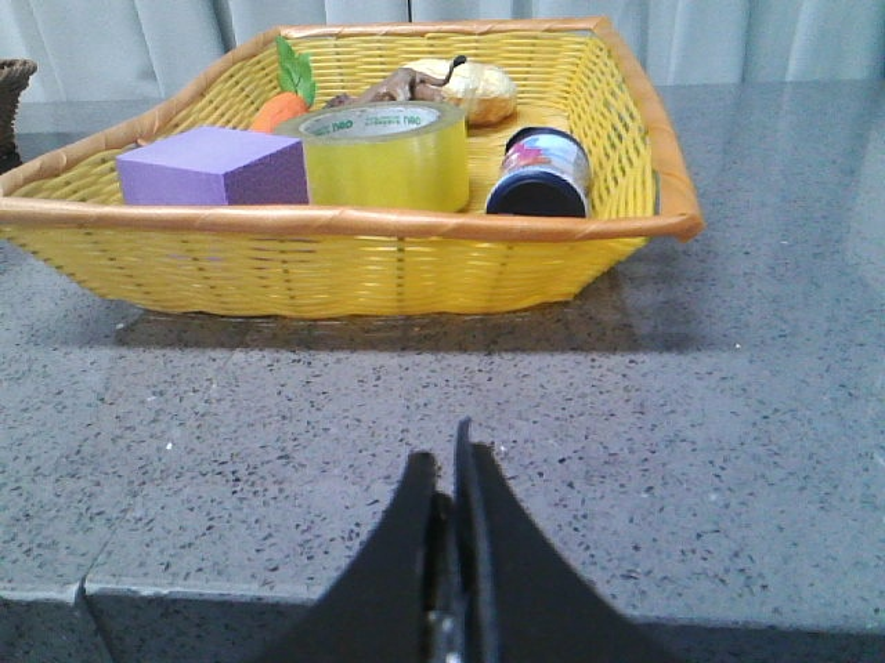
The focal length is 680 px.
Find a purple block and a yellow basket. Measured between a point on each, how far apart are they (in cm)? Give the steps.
Purple block: pixel (203, 165), depth ≈ 29.2 cm
Yellow basket: pixel (299, 261), depth ≈ 27.0 cm
Difference across the image ≈ 6.2 cm
Depth difference = 29.2 - 27.0 = 2.2 cm
Distance = √(difference across the image² + depth difference²) = √(6.2² + 2.2²) = 6.6 cm
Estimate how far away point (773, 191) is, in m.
0.429
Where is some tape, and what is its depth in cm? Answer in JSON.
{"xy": [385, 152], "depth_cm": 35.3}
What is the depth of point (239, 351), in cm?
29.4
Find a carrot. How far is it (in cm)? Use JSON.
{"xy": [293, 102], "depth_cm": 48.6}
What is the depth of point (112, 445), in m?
0.244
